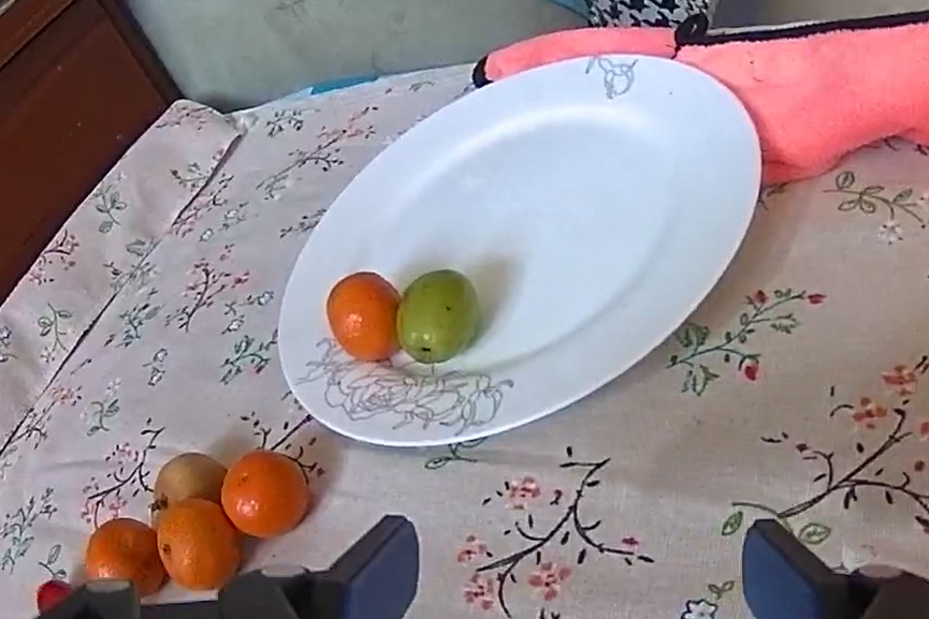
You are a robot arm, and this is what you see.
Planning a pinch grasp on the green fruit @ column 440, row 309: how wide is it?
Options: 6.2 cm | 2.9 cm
2.9 cm
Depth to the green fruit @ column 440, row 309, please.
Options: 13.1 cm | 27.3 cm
27.3 cm
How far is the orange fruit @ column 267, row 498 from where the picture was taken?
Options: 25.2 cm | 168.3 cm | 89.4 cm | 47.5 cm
25.2 cm
